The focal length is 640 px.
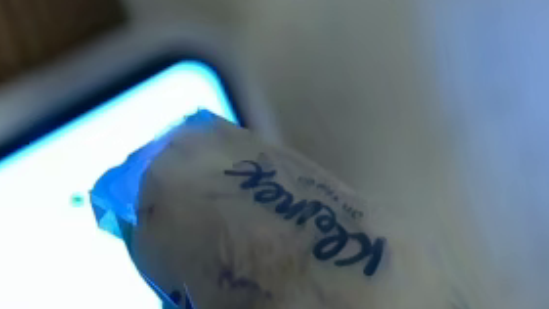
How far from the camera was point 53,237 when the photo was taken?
14.4 centimetres

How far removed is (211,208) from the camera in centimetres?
9.3

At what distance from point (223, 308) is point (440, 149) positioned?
0.139 metres

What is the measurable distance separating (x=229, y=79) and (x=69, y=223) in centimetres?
5.5

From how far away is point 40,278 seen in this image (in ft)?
0.472

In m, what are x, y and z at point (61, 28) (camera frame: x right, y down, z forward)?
(-0.075, -0.045, 0.231)

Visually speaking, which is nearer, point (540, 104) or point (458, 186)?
point (540, 104)

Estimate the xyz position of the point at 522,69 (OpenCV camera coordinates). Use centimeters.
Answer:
(7.1, -2.4, 18.0)

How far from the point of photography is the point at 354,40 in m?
0.206

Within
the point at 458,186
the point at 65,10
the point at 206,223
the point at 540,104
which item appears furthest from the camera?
the point at 65,10

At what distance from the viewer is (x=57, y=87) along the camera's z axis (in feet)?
0.466

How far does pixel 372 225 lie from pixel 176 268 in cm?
2.9

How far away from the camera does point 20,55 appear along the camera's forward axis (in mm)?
219

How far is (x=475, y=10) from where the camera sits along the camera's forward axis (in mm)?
180

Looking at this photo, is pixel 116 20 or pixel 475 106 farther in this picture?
pixel 116 20

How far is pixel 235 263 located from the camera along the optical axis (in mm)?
87

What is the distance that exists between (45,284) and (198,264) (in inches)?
2.75

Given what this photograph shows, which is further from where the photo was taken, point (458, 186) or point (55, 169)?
point (458, 186)

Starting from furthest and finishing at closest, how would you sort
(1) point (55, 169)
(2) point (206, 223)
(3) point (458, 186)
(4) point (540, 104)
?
(3) point (458, 186) > (4) point (540, 104) > (1) point (55, 169) > (2) point (206, 223)

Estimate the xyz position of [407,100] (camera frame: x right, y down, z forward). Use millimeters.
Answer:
(43, -17, 205)

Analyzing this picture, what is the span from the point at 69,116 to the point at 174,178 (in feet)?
0.178

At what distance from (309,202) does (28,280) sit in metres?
0.081

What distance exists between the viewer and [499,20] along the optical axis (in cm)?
17.8
